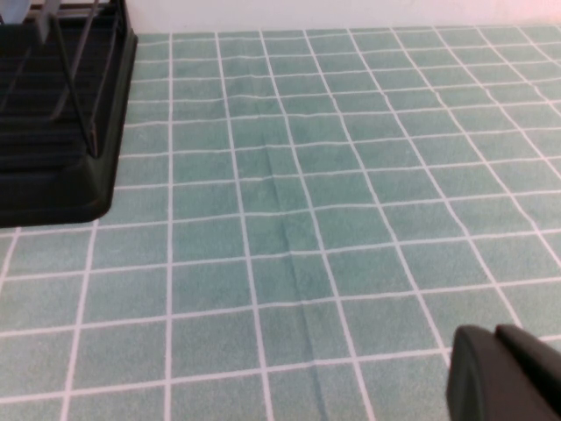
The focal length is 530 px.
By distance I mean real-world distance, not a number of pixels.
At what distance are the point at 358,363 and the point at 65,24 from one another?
435 millimetres

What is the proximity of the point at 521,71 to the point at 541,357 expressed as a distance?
0.528m

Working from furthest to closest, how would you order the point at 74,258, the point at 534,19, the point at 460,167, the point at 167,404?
the point at 534,19 > the point at 460,167 > the point at 74,258 > the point at 167,404

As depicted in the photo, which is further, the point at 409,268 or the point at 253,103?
the point at 253,103

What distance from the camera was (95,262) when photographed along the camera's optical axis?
1.119ft

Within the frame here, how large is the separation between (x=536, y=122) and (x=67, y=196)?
1.313 ft

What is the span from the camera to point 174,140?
0.439 m

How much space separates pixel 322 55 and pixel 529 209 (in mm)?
269

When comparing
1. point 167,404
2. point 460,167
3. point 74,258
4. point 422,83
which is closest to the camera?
point 167,404

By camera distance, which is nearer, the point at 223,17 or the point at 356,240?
the point at 356,240

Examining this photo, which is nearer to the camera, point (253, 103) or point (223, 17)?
point (253, 103)

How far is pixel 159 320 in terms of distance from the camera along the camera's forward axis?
0.312 m

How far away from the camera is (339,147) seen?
0.440 metres

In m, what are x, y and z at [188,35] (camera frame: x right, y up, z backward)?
(-0.093, 0.198, -0.581)

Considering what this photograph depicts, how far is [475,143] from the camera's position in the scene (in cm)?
45.2

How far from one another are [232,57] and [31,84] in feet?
0.643

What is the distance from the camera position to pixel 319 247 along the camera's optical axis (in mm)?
358

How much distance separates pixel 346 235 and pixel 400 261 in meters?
0.040

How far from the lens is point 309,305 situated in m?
0.323

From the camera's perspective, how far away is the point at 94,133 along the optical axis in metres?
0.362

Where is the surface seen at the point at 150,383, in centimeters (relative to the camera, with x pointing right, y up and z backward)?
(-6.6, -8.9, -28.4)

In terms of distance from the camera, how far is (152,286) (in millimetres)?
330

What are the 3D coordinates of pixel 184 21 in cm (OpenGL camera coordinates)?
(-9.7, 21.3, -58.0)
